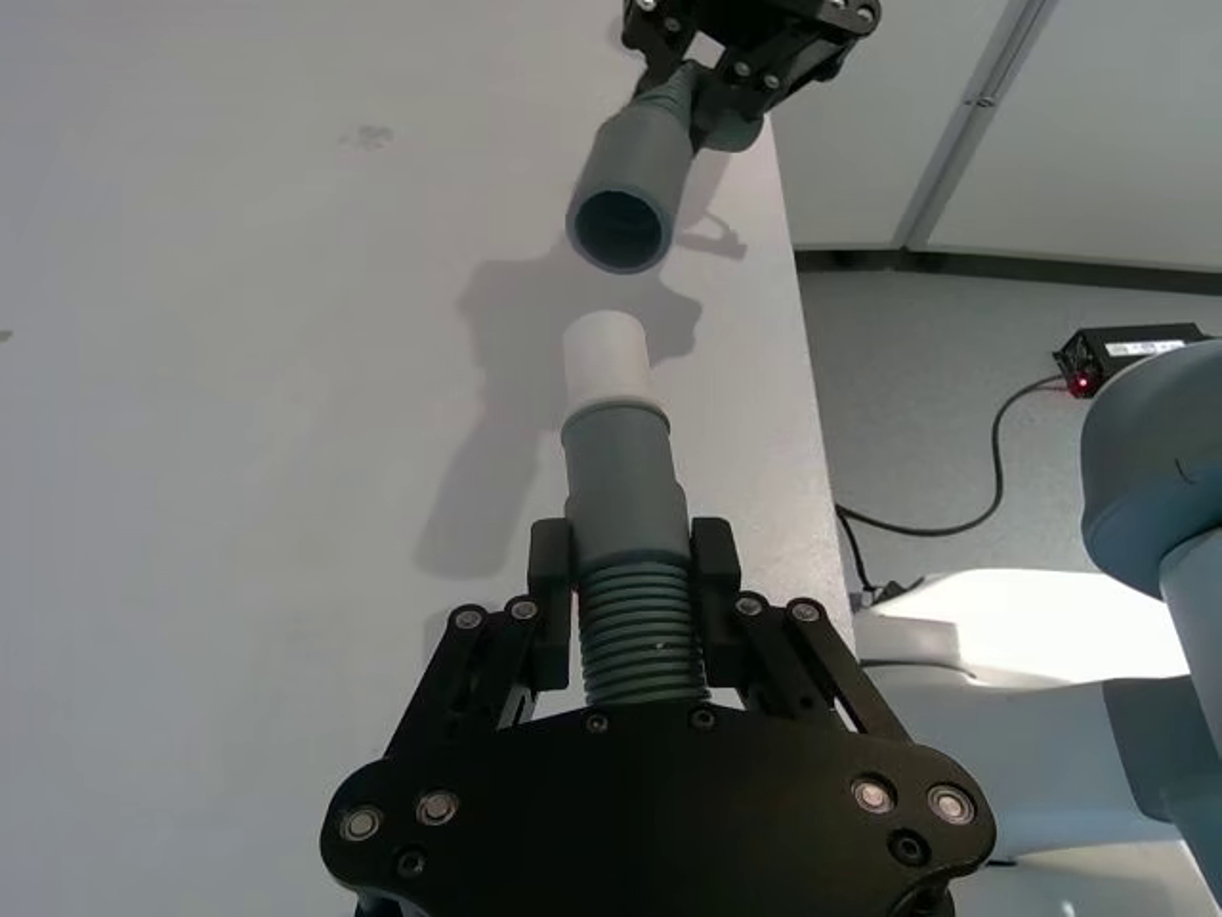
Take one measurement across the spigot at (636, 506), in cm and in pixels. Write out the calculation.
Actual size ≈ 2.7 cm
Endpoints: (565, 515), (687, 501)
Apparent size = sqrt((687 - 565)^2 + (515 - 501)^2) = 123 px
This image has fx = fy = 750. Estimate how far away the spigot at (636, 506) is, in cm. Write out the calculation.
Depth = focal length * actual size / apparent size = 750 * 2.7 / 123 = 16.5 cm
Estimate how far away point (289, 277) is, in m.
0.327
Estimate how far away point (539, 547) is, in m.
0.162
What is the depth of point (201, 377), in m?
0.282
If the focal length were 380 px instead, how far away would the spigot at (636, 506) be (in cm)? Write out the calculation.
Depth = focal length * actual size / apparent size = 380 * 2.7 / 123 = 8.3 cm
